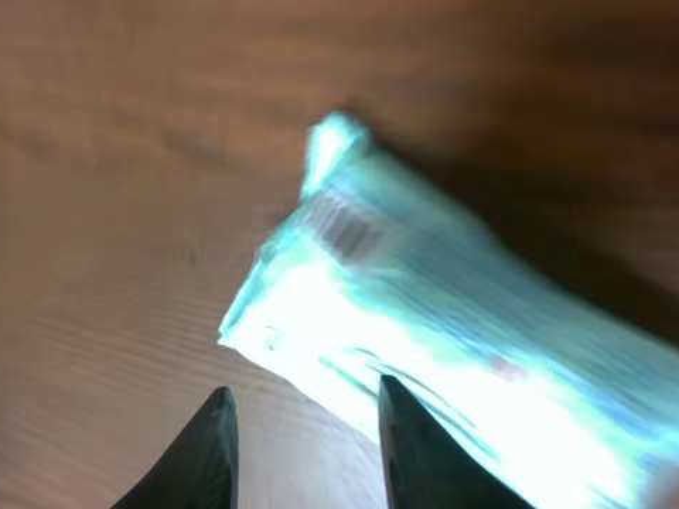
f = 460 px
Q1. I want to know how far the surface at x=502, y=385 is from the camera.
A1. I'd estimate 122 millimeters.

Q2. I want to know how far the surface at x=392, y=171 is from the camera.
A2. I'd estimate 142 millimeters.

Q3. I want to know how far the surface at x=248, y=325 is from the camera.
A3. I'd estimate 152 millimeters.

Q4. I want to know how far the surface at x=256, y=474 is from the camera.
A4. I'd estimate 182 millimeters.

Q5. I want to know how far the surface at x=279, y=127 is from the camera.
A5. I'd estimate 158 millimeters.

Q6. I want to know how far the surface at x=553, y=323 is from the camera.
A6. I'd estimate 124 millimeters.

